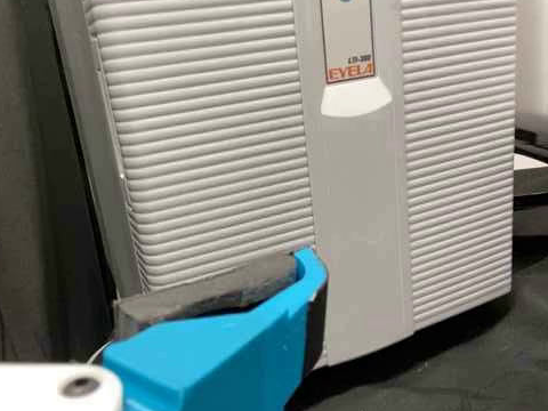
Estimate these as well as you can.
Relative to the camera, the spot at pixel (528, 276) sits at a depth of 0.46 meters.
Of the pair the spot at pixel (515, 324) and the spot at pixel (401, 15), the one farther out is the spot at pixel (515, 324).
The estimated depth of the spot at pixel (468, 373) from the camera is 0.37 meters.
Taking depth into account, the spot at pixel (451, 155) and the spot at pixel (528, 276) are 0.16 meters apart.
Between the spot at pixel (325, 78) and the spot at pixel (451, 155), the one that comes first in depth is the spot at pixel (325, 78).
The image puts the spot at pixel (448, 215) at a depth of 0.38 meters.
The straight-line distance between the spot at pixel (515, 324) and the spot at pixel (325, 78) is 0.24 meters.
